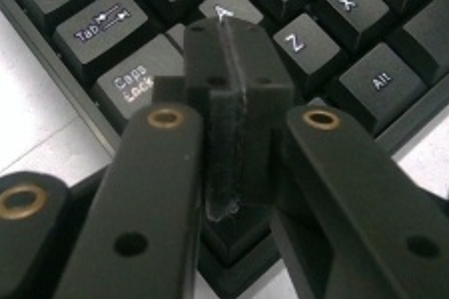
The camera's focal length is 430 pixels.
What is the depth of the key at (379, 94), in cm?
10.8
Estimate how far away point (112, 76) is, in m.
0.11
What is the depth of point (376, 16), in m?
0.12
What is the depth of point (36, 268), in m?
0.05
